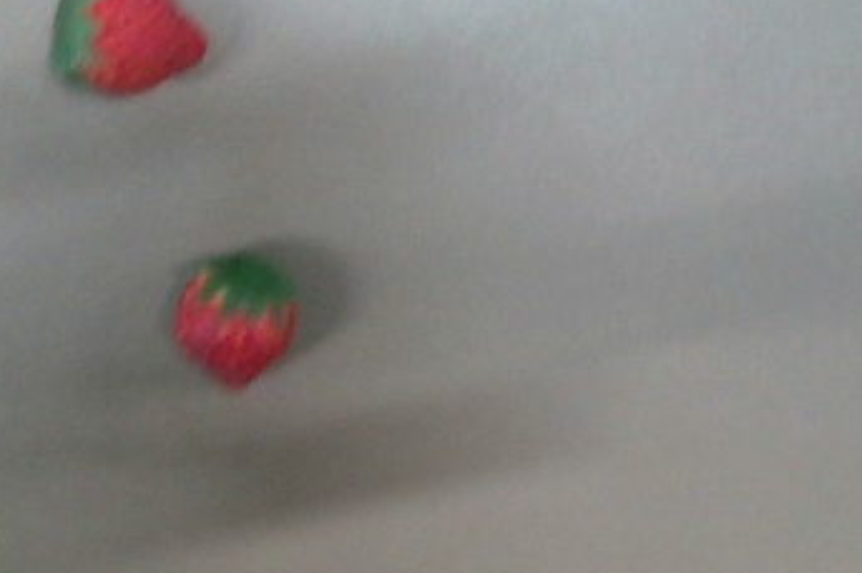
what is distance of the small red green-topped strawberry at column 240, row 302 to the camera
Answer in centimeters. Answer: 25.9 centimetres
Tell me the width of the small red green-topped strawberry at column 240, row 302 in the real world. Answer in centimeters. Answer: 3.2 centimetres
